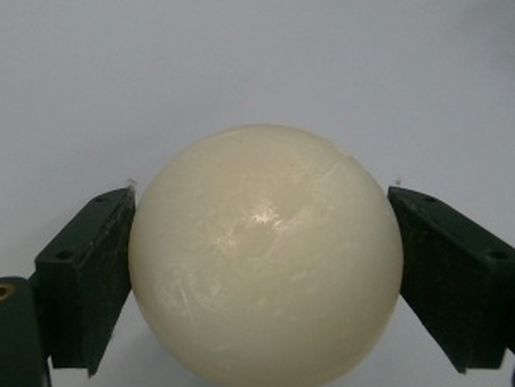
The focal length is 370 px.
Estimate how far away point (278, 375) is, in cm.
6.9
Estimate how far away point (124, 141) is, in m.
0.20
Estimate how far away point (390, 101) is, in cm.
22.8
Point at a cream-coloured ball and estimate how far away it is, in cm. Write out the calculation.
Location: (267, 244)
Edge pixels: (170, 163), (363, 355)
Apparent size = √((363 − 170)² + (355 − 163)²) = 272 px
Actual size ≈ 5.9 cm
Distance = focal length × actual size ÷ apparent size = 370 × 5.9 ÷ 272 = 8.0 cm
